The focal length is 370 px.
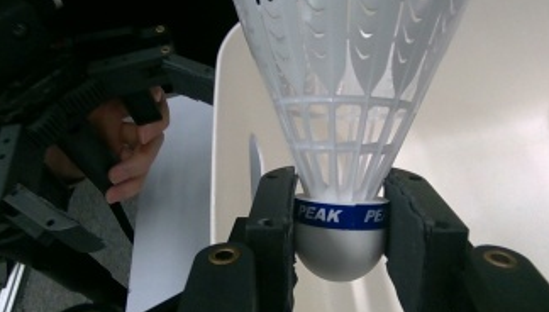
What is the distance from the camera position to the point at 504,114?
280 millimetres

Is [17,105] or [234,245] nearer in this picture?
[234,245]

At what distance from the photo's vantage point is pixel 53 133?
20.4 cm

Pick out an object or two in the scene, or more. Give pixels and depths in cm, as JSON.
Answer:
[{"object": "shuttlecock", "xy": [343, 126], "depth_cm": 7.3}]

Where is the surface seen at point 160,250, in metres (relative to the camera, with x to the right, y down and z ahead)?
(-0.094, 0.078, 0.310)

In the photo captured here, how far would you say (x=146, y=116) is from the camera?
0.248 m

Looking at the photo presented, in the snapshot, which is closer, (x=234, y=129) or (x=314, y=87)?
(x=314, y=87)

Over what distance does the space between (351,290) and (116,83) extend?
201mm

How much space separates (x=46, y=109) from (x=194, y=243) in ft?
0.488

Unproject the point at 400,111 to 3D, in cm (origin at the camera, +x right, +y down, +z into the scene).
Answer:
(2.6, -0.9, 7.4)

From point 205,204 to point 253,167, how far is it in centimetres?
14.6

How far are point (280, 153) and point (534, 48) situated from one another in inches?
7.35

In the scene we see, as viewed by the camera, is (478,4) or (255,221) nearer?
(255,221)

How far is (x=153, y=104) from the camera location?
0.244m

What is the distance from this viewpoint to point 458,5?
0.067 m

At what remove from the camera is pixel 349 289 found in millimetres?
253

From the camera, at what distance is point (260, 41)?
0.076 meters

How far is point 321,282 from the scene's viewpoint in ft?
0.847
